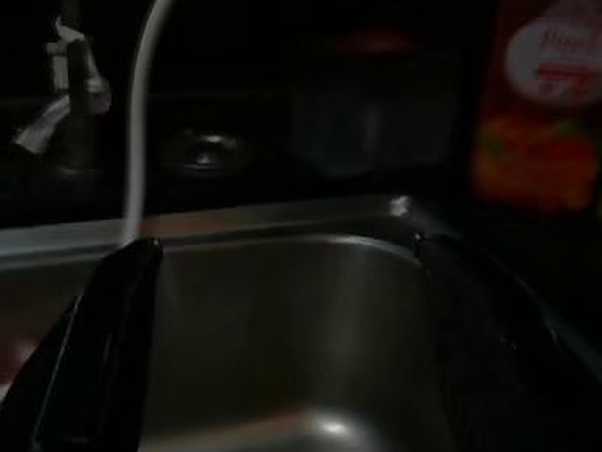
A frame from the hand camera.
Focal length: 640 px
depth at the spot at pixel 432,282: 10 cm
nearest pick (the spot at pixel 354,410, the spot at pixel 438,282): the spot at pixel 438,282
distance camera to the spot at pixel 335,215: 50 cm
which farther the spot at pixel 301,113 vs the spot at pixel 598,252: the spot at pixel 301,113
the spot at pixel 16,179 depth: 46 cm
